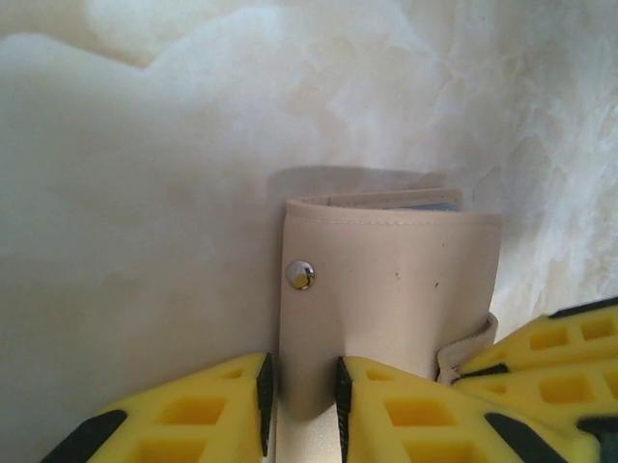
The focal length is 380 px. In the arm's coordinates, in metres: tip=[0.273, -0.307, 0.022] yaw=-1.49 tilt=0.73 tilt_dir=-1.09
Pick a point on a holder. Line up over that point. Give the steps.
Holder: pixel (386, 289)
Going straight down, the gripper lands at: (305, 373)
Gap right in the picture ≈ 0.019 m
Gap up in the picture ≈ 0.020 m
Picture right, in the arm's axes = (cos(yaw), sin(yaw)) = (cos(-1.49), sin(-1.49)) = (0.081, -0.997)
Picture up, in the arm's axes = (-sin(yaw), cos(yaw)) = (0.997, 0.081)
Move = gap right · picture right + gap up · picture up = 0.019 · (0.081, -0.997) + 0.020 · (0.997, 0.081) = (0.021, -0.017) m
New position = tip + move = (0.273, -0.307) + (0.021, -0.017) = (0.294, -0.324) m
Length of the move = √(0.021² + (-0.017)²) = 0.027 m
Already lined up (within 0.02 m)? 0.027 ≥ 0.02, so no
